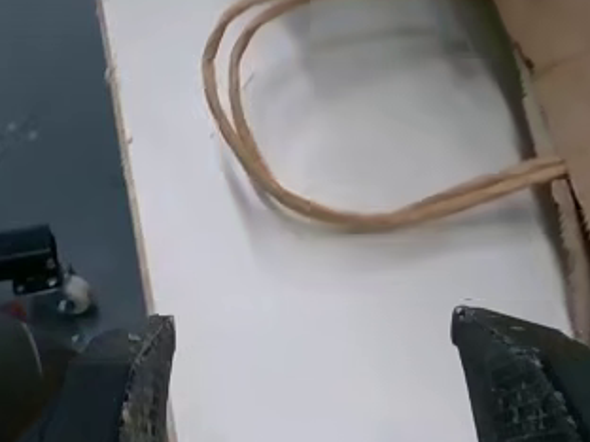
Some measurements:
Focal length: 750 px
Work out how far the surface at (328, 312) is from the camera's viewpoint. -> about 200 millimetres
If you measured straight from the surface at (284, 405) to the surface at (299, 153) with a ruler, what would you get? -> about 83 millimetres
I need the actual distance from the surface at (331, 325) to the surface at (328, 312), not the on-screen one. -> about 4 millimetres
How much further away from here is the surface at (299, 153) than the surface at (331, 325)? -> about 35 millimetres
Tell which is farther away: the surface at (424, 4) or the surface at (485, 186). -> the surface at (424, 4)
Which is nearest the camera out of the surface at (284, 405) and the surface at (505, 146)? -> the surface at (284, 405)
